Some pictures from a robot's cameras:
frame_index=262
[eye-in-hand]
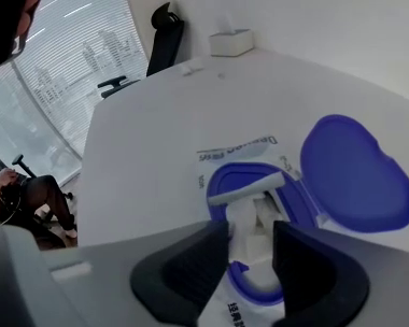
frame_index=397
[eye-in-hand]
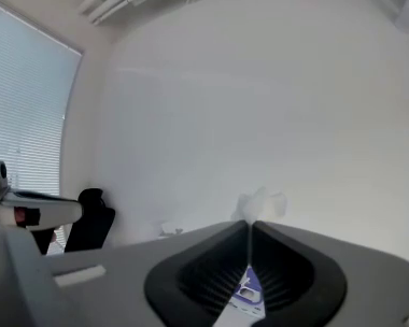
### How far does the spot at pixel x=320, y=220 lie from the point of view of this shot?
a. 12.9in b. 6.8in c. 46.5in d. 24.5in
d

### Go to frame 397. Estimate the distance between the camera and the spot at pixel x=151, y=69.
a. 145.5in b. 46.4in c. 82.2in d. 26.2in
b

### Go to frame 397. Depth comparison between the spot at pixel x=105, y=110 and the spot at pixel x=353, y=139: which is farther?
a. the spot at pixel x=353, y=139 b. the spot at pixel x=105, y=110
b

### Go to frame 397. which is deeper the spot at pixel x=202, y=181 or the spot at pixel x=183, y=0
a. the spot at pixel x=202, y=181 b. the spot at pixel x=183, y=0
b

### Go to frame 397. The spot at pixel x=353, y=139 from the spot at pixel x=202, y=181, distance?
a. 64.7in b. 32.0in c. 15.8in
b

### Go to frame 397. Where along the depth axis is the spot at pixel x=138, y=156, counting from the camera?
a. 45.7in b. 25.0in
a

